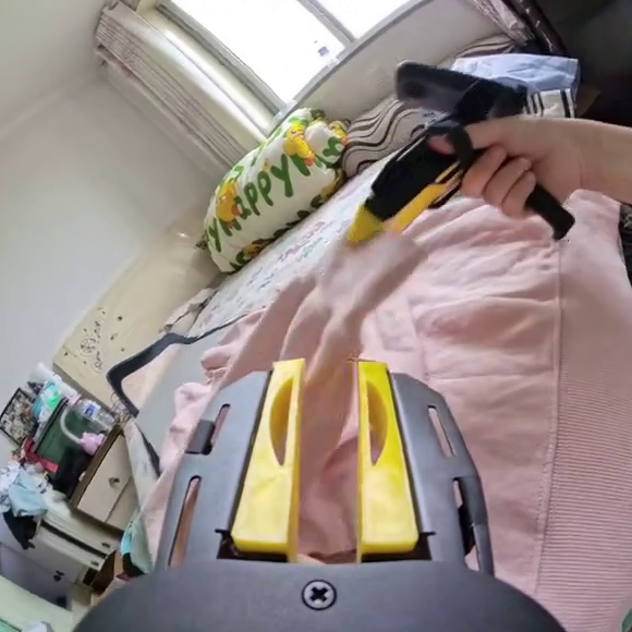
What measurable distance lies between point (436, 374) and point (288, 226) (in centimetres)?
158.4

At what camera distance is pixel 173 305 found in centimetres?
213.6

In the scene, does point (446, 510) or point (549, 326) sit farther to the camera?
point (549, 326)

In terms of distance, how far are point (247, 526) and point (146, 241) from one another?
8.462 ft

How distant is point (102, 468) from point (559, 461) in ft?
6.339

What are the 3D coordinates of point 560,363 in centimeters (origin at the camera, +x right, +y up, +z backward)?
(16.5, -2.7, -16.4)

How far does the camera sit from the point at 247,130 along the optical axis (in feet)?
6.233

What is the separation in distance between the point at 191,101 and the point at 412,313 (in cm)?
243.4

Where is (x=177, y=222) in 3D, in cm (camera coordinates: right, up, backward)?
(-113.2, 78.1, -232.1)

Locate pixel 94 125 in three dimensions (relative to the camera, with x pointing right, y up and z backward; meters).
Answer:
(-1.903, 1.700, -1.962)

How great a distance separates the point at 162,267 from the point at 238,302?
1331 mm

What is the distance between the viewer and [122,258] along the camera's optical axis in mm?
2064

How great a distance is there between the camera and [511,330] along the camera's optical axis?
0.204 m

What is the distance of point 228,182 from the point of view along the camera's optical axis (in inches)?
67.98

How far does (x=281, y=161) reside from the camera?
4.660 ft

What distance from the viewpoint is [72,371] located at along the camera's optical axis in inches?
67.07

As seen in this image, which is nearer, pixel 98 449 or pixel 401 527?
pixel 401 527

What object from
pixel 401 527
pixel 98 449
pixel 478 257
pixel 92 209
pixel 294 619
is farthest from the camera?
pixel 92 209

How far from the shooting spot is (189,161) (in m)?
2.427

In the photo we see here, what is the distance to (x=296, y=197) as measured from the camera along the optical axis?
59.37 inches

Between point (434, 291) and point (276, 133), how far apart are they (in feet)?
5.121

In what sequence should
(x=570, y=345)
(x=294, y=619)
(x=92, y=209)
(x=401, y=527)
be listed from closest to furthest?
1. (x=294, y=619)
2. (x=401, y=527)
3. (x=570, y=345)
4. (x=92, y=209)

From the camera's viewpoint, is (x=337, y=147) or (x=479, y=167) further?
(x=337, y=147)
